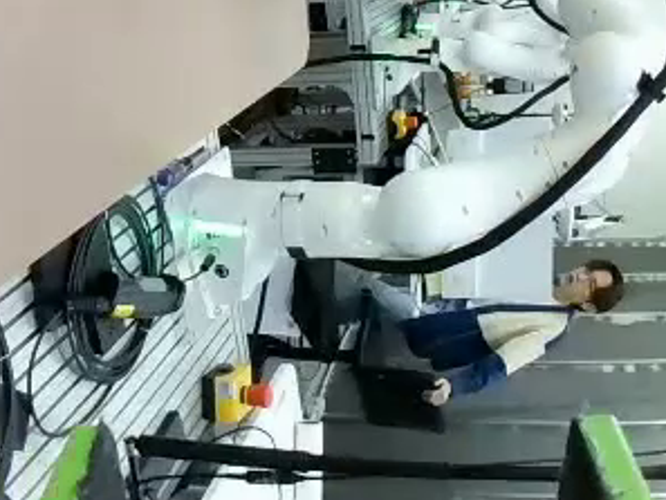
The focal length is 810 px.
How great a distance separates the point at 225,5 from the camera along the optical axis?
2.848 feet

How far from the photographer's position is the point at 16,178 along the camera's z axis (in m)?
0.55

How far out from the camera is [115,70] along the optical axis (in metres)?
0.67

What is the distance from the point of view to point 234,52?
896mm

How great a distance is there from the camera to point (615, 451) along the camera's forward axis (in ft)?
0.39

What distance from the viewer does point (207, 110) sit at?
0.83 m

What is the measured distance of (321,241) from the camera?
112.8 centimetres

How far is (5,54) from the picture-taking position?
1.745 ft

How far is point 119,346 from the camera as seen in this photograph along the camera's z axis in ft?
2.95

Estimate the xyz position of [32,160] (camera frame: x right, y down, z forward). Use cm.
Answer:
(-22.0, -6.3, 56.6)
